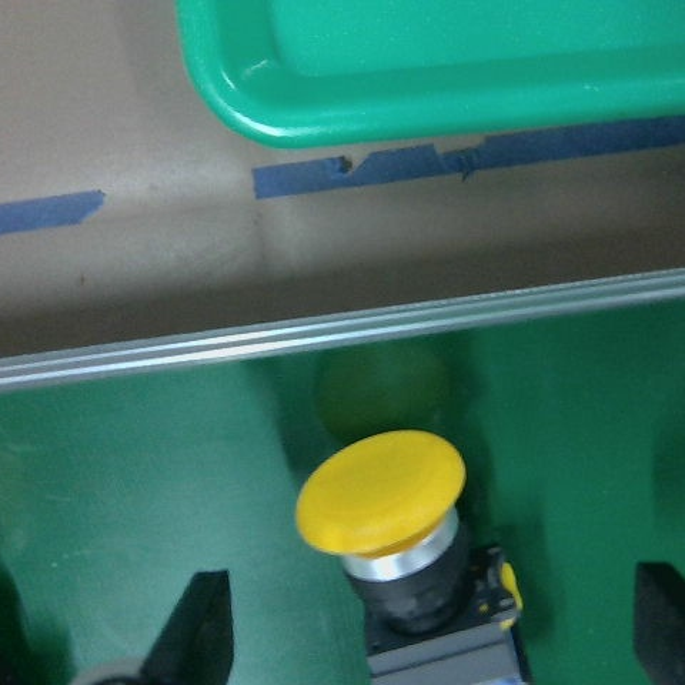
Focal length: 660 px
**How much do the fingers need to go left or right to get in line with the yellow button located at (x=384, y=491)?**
left 1.1 centimetres

